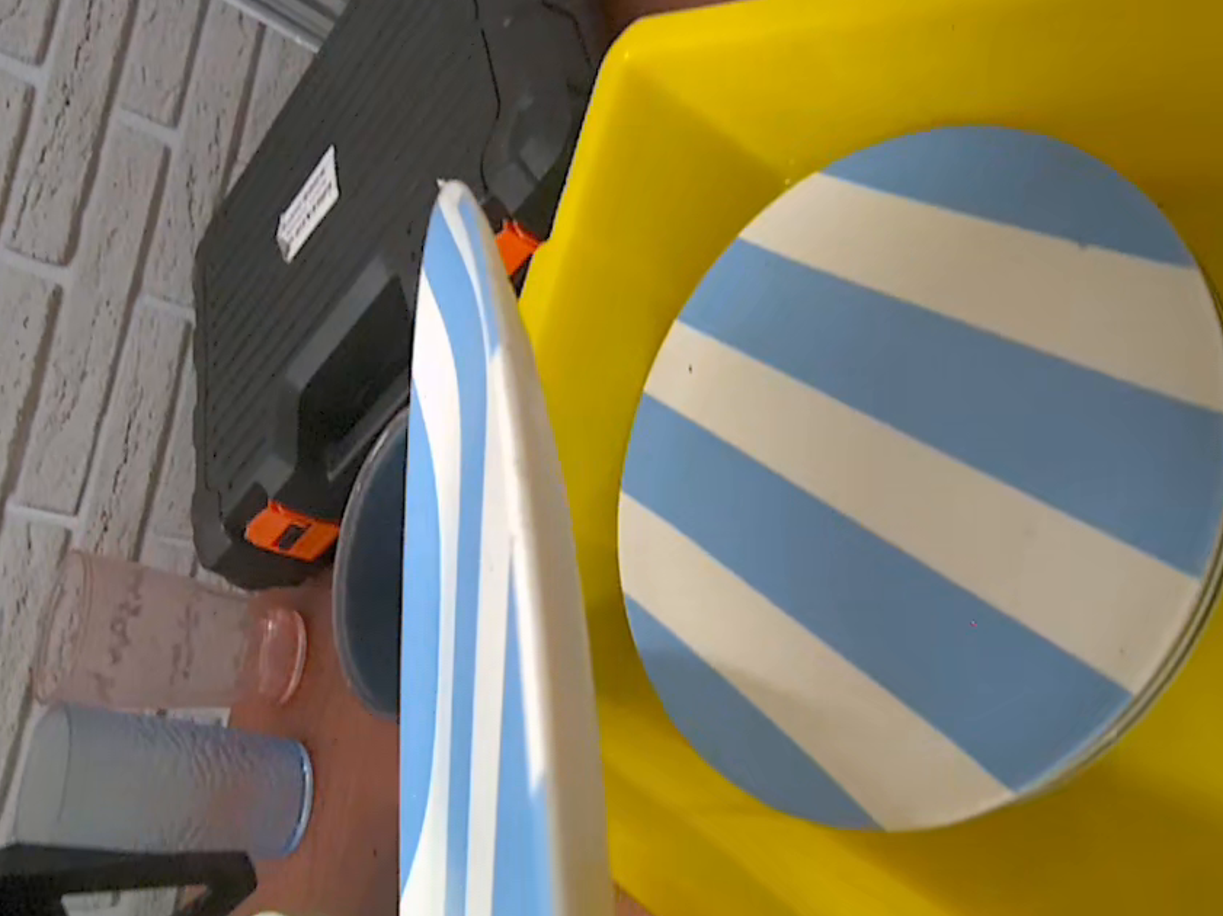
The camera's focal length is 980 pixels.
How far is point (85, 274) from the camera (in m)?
0.70
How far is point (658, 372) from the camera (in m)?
0.38
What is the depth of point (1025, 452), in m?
0.27
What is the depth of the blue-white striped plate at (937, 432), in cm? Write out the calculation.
Physical size ≈ 19.2 cm
Opposite edges: (834, 824), (1038, 135)
Size in pixels = √((1038 − 834)² + (824 − 135)²) = 719 px
Depth = focal length × physical size ÷ size in pixels = 980 × 19.2 ÷ 719 = 26.2 cm
